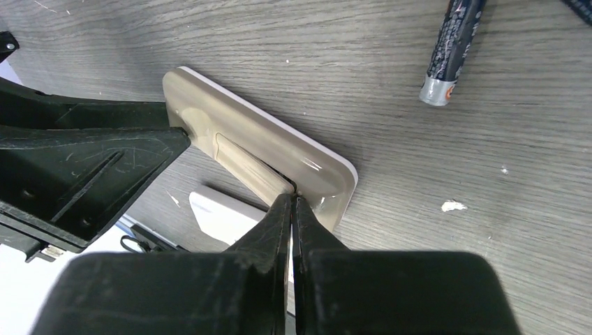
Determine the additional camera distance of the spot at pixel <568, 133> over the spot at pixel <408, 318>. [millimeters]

roughly 62 millimeters

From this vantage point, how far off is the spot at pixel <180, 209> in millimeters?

roughly 329 millimeters

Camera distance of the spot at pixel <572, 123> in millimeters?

roughly 90 millimeters

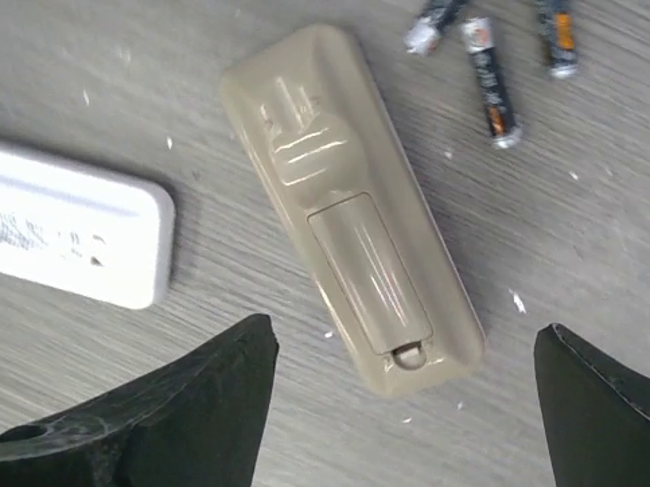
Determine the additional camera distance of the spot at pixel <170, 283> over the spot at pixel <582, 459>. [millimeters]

roughly 148 millimeters

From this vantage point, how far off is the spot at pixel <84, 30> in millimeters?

roughly 226 millimeters

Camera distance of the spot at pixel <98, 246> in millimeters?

roughly 227 millimeters

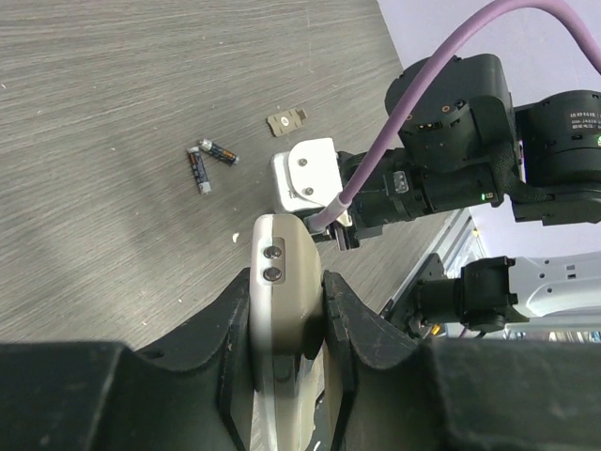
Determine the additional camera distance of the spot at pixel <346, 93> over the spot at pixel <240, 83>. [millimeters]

roughly 151 millimeters

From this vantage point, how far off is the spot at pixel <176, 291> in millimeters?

roughly 331 millimeters

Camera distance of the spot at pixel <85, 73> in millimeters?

roughly 310 millimeters

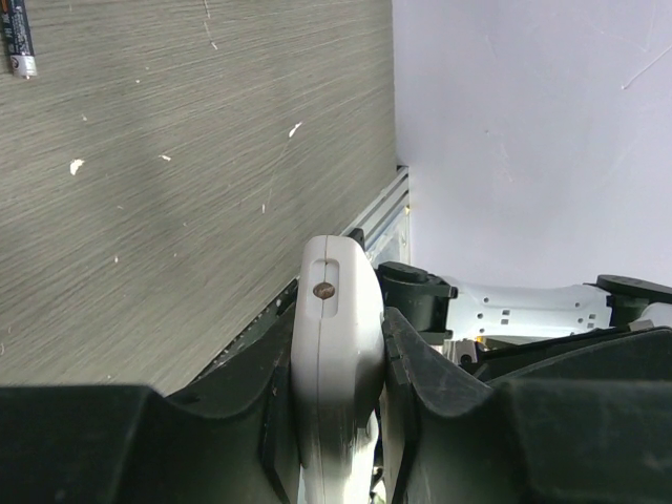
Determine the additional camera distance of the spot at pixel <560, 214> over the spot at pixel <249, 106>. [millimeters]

roughly 301 millimeters

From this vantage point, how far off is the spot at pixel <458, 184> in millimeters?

roughly 733 millimeters

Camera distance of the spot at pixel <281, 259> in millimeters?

roughly 468 millimeters

